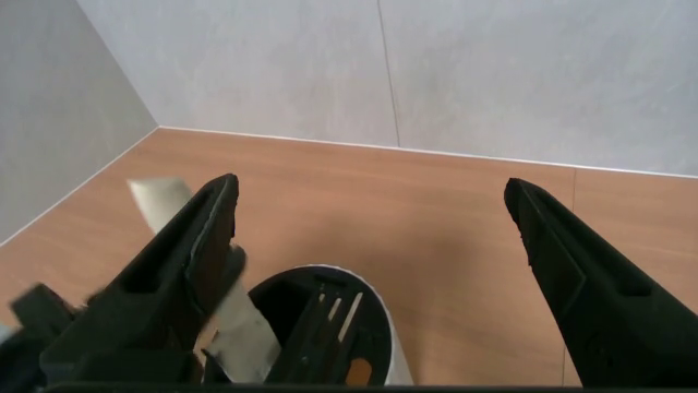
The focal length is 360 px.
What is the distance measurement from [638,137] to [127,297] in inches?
26.32

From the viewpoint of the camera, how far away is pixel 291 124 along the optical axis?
2.688ft

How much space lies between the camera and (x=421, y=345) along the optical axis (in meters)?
0.43

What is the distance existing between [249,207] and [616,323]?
2.226ft

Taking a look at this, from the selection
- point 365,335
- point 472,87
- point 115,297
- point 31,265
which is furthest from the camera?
point 31,265

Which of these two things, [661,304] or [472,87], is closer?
[661,304]

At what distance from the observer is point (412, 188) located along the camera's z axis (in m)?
0.64

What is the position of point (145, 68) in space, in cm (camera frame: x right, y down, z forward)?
(-51.6, -32.2, 91.1)

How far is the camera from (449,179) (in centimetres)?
63.7

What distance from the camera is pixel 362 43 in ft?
1.98

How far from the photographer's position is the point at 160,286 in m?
0.07

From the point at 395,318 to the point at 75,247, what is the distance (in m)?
0.69

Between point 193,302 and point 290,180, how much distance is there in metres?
0.66

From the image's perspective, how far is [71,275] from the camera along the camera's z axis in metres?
0.68

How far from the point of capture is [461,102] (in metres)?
0.60

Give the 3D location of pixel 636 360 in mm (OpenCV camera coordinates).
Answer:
(53, 31, 65)

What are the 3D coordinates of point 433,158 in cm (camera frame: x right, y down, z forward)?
(16.7, -6.7, 68.8)

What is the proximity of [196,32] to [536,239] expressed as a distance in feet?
2.70

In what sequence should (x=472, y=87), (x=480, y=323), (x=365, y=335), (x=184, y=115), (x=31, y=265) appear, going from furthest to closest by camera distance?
(x=184, y=115) → (x=31, y=265) → (x=472, y=87) → (x=480, y=323) → (x=365, y=335)

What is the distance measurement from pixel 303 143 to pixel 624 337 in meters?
0.79

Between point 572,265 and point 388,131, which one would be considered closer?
point 572,265

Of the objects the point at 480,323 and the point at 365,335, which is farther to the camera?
the point at 480,323

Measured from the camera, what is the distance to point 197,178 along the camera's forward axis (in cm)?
81.7
